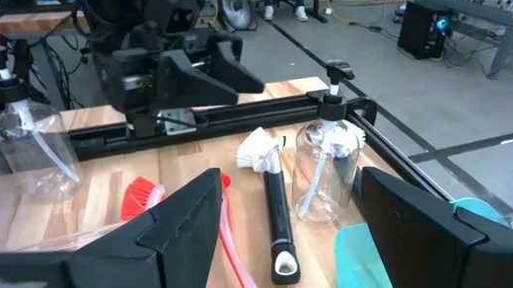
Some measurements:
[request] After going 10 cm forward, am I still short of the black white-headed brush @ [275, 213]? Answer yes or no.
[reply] yes
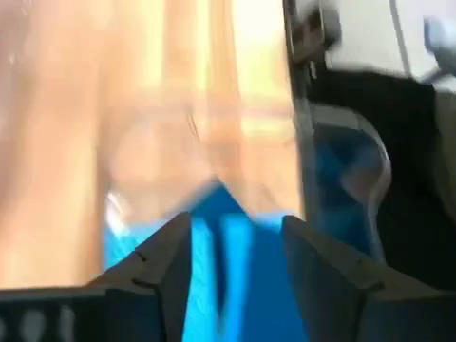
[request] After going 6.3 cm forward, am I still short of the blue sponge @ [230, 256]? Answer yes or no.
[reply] yes
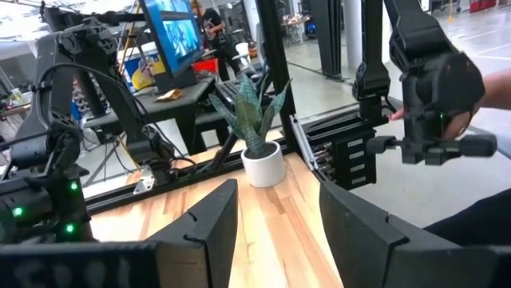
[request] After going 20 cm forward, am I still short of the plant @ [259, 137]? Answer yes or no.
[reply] yes
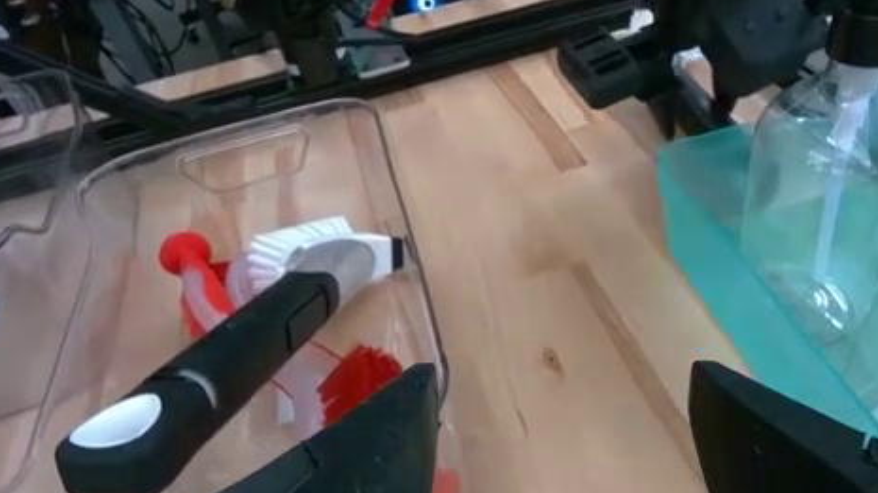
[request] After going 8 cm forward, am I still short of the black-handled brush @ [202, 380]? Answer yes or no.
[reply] yes
